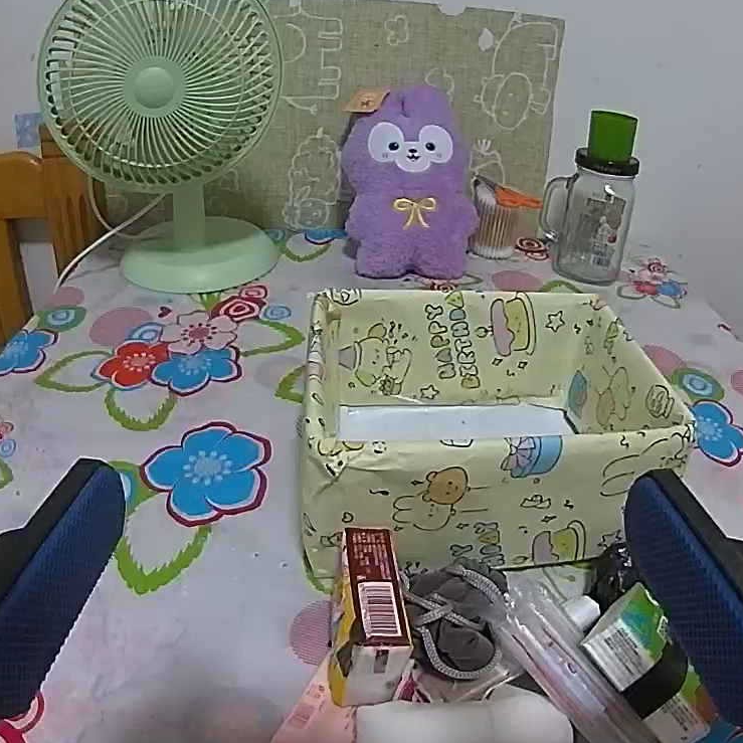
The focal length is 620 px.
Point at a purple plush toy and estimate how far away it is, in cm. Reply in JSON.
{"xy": [412, 200], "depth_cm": 62.6}
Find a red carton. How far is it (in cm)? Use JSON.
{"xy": [371, 598], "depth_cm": 22.8}
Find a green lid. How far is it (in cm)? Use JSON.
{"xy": [612, 135], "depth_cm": 59.6}
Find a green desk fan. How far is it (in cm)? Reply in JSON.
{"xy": [164, 119], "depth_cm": 47.9}
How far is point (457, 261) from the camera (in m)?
0.646
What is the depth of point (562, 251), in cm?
66.7
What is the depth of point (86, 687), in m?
0.225
